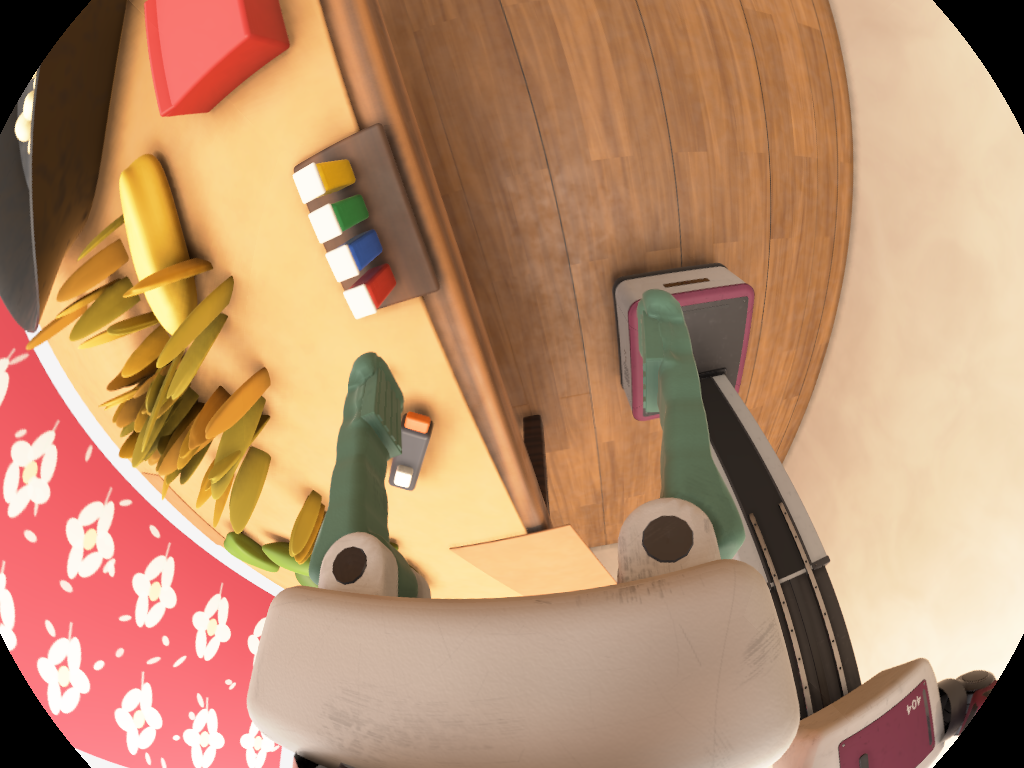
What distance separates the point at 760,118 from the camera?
61.4cm

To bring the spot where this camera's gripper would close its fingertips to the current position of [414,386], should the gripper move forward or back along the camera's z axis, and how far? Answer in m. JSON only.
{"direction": "forward", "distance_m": 0.189}

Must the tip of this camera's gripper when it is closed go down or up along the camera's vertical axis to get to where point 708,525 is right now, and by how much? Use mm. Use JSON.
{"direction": "down", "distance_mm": 39}

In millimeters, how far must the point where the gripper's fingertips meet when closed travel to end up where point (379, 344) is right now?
200

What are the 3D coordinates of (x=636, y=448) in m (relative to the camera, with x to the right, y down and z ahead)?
(0.564, 0.292, 1.469)

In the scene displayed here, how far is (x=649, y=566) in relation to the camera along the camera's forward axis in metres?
0.048

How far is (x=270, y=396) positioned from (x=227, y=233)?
19.5 centimetres

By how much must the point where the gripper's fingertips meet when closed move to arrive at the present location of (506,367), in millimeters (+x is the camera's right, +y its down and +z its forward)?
(-19, -44, 1066)

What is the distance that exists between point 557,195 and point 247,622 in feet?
6.585

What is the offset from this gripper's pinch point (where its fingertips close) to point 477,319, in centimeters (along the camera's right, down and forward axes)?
(-3.2, -4.7, 18.5)

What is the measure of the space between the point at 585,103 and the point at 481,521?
984 mm

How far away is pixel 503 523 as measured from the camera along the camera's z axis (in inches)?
19.08

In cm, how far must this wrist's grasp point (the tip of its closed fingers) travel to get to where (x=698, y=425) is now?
8.1

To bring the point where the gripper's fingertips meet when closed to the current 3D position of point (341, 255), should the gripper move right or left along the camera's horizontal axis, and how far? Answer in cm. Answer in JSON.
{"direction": "left", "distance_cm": 10.6}

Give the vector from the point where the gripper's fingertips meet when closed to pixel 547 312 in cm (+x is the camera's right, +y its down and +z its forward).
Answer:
(11.3, -21.2, 93.2)

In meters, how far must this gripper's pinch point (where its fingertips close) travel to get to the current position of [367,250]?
0.143

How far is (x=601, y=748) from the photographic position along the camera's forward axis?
0.021m

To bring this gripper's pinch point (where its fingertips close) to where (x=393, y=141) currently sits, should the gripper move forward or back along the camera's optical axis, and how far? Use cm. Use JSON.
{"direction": "forward", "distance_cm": 6.0}

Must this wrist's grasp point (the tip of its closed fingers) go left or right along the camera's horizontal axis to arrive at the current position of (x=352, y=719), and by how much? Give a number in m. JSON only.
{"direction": "left", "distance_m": 0.021}

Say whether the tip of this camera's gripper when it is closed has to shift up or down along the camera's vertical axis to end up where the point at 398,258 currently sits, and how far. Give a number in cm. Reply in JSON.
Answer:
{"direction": "up", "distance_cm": 8.1}
